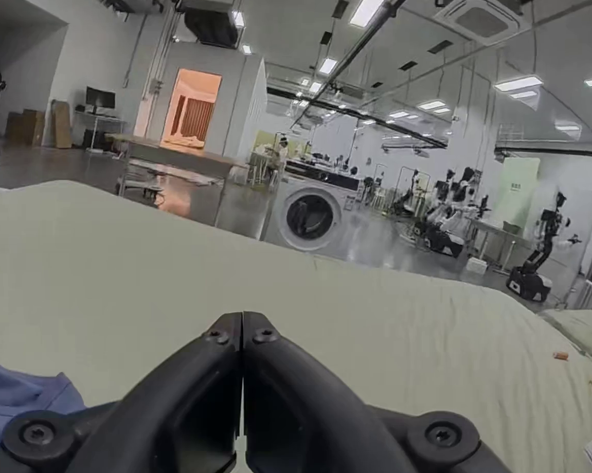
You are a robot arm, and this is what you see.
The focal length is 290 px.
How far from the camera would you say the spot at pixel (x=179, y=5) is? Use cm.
440.6 cm
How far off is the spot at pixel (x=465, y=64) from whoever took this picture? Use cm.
605.8 cm
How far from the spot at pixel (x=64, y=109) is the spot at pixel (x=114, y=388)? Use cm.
585.6 cm
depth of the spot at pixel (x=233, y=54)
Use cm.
600.3 cm
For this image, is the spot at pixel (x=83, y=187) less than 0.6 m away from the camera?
no
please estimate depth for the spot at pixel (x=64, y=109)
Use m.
3.785 m
